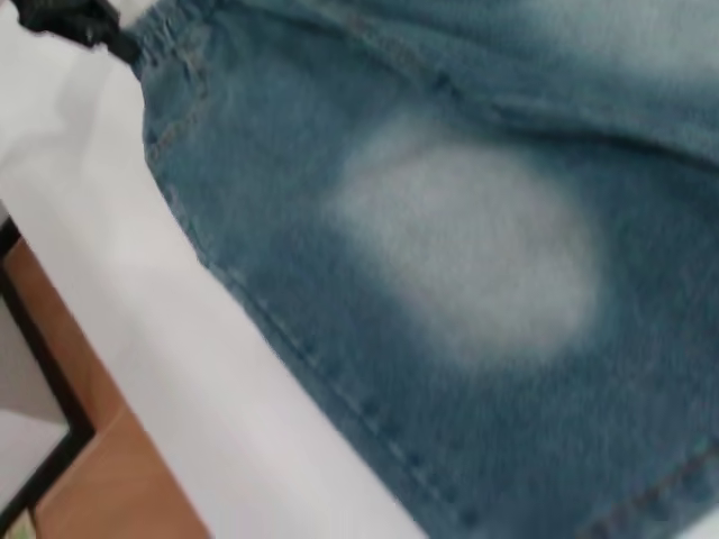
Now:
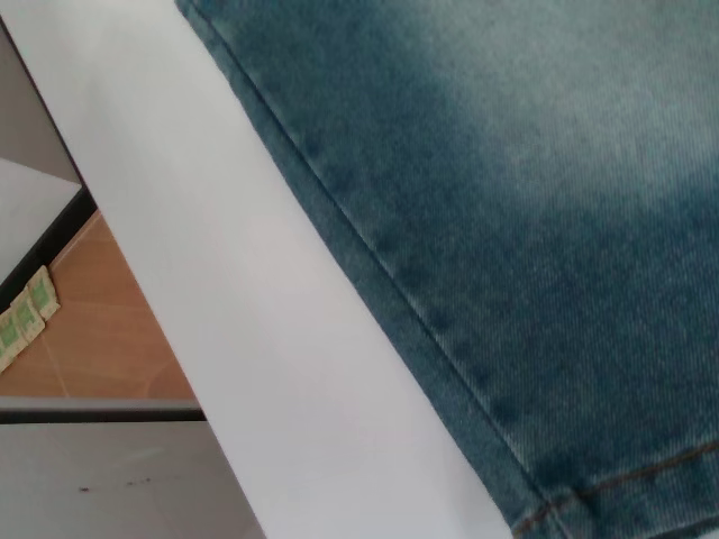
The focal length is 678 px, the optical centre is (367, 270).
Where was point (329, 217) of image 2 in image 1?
[326, 397]
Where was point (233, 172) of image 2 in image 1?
[249, 374]
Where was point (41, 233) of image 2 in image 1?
[24, 480]
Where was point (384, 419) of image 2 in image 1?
out of view
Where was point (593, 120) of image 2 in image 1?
[498, 310]
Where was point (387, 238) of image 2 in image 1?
[370, 406]
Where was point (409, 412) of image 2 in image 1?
[400, 538]
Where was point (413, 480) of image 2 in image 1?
out of view
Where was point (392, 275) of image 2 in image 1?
[376, 433]
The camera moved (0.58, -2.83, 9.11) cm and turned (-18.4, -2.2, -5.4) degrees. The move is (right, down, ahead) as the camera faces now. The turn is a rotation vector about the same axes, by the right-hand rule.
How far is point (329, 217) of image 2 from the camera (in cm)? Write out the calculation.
Match in image 1: (326, 397)
Lens distortion: small
With the camera's turn undone = (326, 397) rotated by (18.4, 2.2, 5.4) degrees = (351, 174)
Parallax in y = 174 − 217 = -43 px
Pixels from centre = 174 − 270 = -96 px
Depth = (focal length × move down − pixels from centre × move ahead) ÷ parallax = (678 × (-2.83) − (-96) × 9.11) ÷ (-43) = (-1918.74 − (-874.56)) ÷ (-43) = -1044.18 ÷ (-43) = 24.3 cm
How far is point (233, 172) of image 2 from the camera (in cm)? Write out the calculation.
Match in image 1: (249, 374)
Lens distortion: small
With the camera's turn undone = (249, 374) rotated by (18.4, 2.2, 5.4) degrees = (276, 144)
Parallax in x = 276 − 233 = 43 px
Pixels from centre = 276 − 367 = -91 px
Depth = (focal length × move right − pixels from centre × move ahead) ÷ parallax = (678 × 0.58 − (-91) × 9.11) ÷ 43 = (393.24 − (-829.01)) ÷ 43 = 1222.25 ÷ 43 = 28.4 cm
